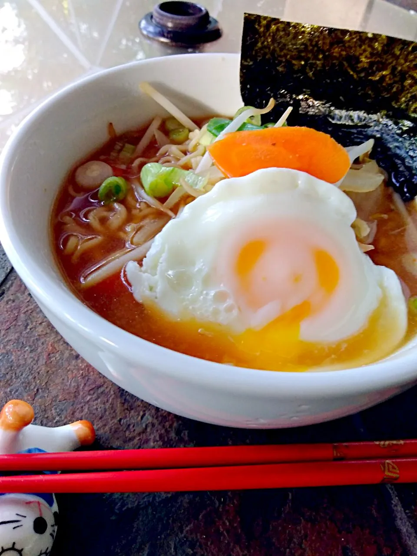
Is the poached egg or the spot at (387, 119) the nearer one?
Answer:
poached egg
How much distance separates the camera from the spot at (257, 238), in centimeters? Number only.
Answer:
23.0
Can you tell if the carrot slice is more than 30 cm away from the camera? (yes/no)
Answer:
No
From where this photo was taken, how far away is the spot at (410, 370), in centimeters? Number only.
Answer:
18.8
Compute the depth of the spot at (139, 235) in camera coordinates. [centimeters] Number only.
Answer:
26.6
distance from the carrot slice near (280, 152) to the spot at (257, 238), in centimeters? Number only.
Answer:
3.9
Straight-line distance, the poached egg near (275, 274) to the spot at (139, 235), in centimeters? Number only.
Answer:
6.4
